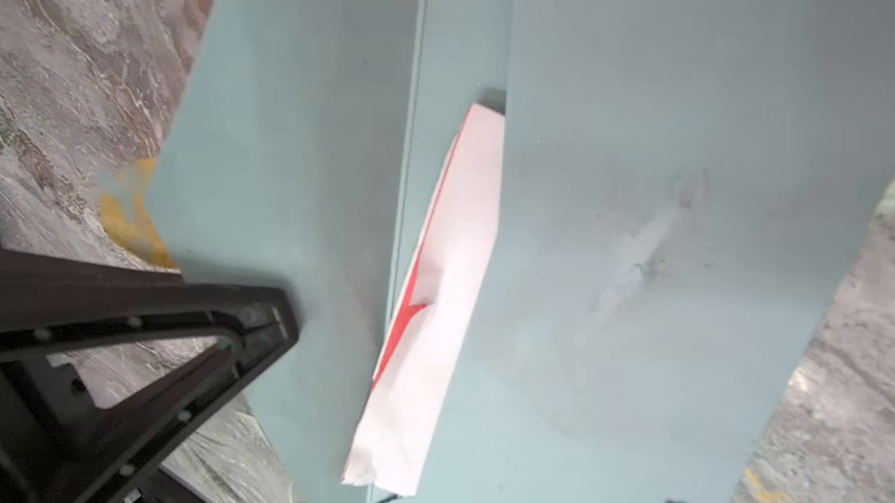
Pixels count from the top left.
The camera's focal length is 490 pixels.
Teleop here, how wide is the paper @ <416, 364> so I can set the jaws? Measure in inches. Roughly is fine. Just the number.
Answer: 1
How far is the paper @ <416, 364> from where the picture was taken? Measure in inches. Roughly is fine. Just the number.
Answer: 6
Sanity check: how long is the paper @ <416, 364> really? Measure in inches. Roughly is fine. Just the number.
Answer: 5
